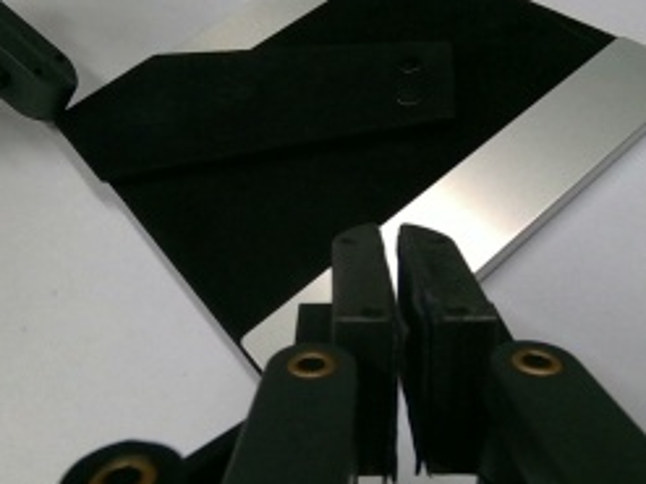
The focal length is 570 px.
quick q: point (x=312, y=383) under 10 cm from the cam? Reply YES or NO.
YES.
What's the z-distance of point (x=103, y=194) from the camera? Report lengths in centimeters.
19.6 cm.
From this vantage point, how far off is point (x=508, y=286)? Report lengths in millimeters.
150 mm.
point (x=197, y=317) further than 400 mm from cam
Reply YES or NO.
NO.
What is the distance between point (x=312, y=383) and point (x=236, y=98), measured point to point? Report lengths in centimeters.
16.0 cm.
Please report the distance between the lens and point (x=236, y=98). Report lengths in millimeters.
207 mm.
